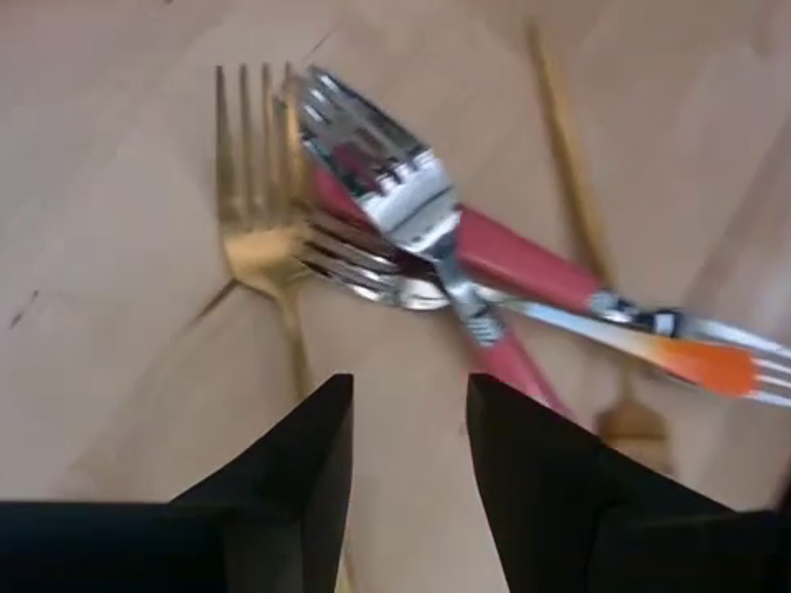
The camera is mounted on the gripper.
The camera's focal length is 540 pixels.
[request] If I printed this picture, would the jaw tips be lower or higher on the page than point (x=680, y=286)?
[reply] Lower
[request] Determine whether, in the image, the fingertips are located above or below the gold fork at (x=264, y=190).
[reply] Below
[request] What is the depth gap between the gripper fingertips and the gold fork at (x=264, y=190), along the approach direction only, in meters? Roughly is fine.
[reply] 0.06 m
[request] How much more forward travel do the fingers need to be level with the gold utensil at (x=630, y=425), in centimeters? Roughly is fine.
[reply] 7 cm
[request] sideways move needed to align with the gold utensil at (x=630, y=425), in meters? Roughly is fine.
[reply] Right 0.09 m
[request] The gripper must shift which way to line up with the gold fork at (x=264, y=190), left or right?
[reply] Left
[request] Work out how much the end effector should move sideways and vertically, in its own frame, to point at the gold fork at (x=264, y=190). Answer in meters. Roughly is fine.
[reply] Left 0.04 m and up 0.03 m
